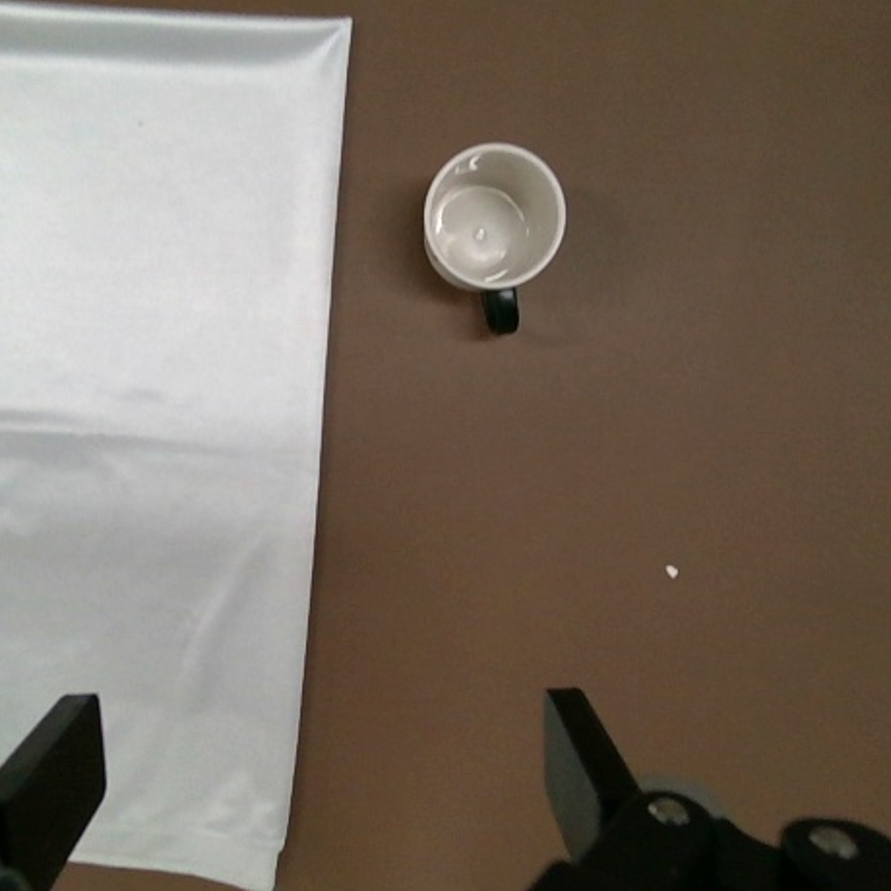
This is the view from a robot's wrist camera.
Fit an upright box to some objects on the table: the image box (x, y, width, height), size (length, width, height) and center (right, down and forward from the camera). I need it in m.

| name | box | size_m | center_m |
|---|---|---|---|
| white mug | [424, 143, 142, 192] | [0.116, 0.100, 0.063] | [0.029, -0.156, 0.557] |

